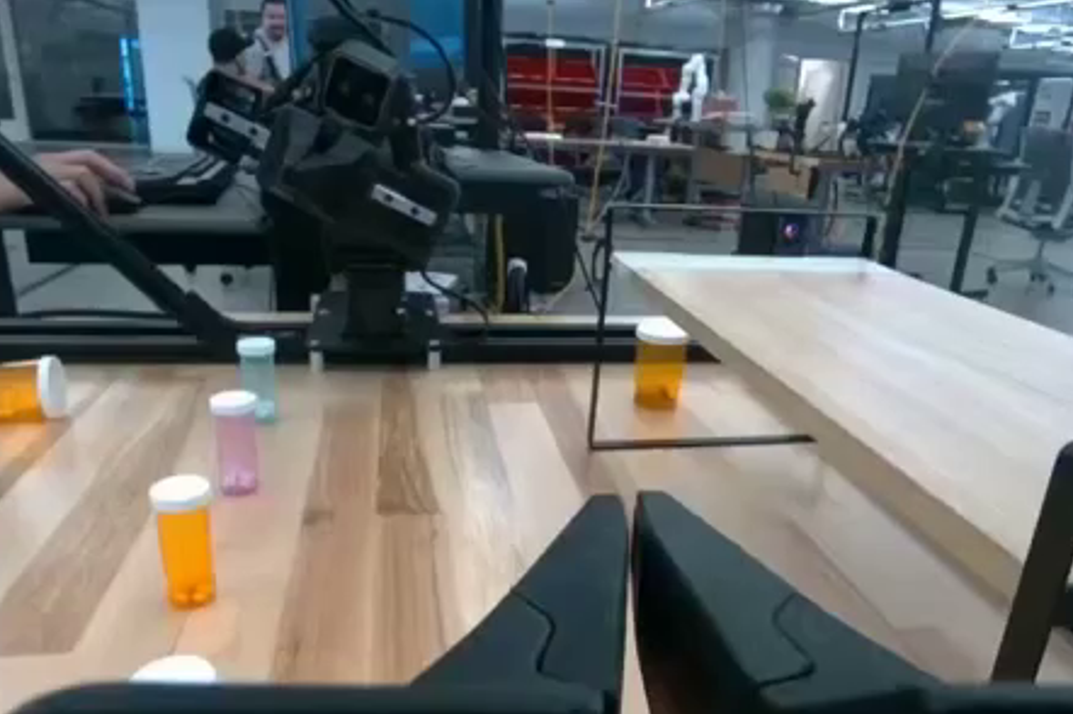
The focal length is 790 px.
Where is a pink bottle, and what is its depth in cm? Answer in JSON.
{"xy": [231, 401], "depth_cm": 47.2}
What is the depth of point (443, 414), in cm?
63.6
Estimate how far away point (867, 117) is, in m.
3.872
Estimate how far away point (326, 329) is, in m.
0.745
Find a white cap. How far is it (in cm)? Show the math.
Location: (183, 494)
Edge pixels: (149, 493), (209, 493)
Apparent span = 209 - 149 = 60 px
Real span ≈ 2.7 cm
Distance from the camera = focal length * real span / apparent span = 790 * 2.7 / 60 = 35.5 cm
